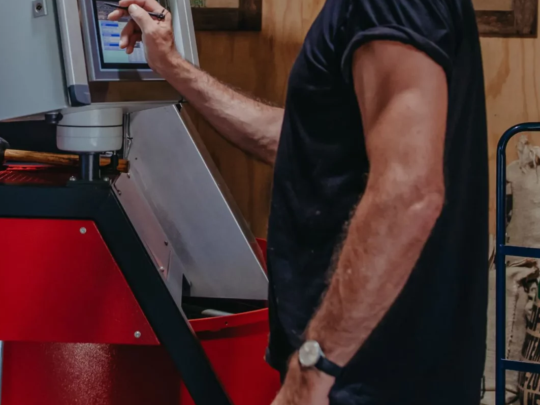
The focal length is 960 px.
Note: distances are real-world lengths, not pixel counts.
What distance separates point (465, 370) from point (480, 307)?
0.29ft

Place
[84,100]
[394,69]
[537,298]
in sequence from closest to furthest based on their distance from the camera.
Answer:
[394,69] → [84,100] → [537,298]

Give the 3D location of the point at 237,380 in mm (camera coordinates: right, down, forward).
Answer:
(-65, 344, 1922)

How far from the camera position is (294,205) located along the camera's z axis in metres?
1.36

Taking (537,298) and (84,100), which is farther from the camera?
(537,298)

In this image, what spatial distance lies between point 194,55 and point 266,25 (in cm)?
152

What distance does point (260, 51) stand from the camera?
3.22m

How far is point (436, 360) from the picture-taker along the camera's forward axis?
1323 mm

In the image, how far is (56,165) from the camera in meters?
1.85

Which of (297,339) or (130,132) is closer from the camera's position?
(297,339)

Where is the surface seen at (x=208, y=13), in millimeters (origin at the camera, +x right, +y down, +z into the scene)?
(-207, -637, 3189)

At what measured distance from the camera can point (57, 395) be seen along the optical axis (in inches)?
70.9

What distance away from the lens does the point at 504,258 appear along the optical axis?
85.9 inches

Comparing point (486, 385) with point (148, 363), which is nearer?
point (148, 363)

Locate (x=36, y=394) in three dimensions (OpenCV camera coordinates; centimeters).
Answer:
(-43, 35, 180)

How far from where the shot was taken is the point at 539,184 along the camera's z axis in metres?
3.16

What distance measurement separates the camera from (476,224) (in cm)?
137

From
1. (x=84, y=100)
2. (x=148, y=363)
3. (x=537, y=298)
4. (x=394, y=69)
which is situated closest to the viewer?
(x=394, y=69)

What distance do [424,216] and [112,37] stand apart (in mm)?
650

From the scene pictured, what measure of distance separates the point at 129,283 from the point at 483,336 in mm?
557

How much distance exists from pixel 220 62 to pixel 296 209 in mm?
1955

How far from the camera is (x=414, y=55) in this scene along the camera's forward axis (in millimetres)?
1179

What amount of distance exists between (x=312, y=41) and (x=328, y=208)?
0.76 feet
